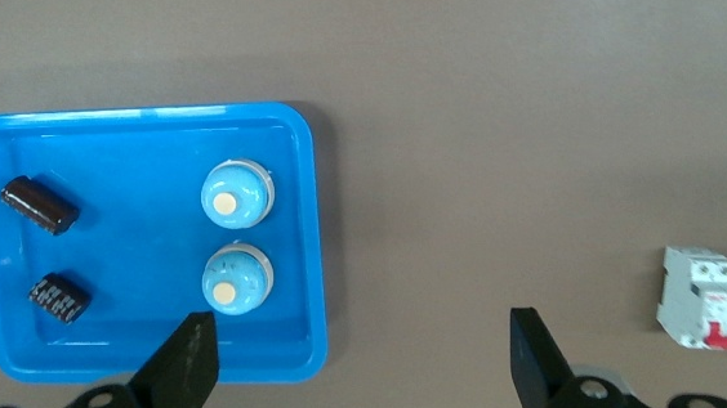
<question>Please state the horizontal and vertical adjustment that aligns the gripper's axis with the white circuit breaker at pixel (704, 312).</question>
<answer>right by 25.8cm, down by 10.6cm</answer>
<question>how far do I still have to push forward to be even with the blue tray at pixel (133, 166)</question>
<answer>~31.5cm</answer>
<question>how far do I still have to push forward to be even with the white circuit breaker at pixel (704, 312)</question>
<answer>~21.6cm</answer>
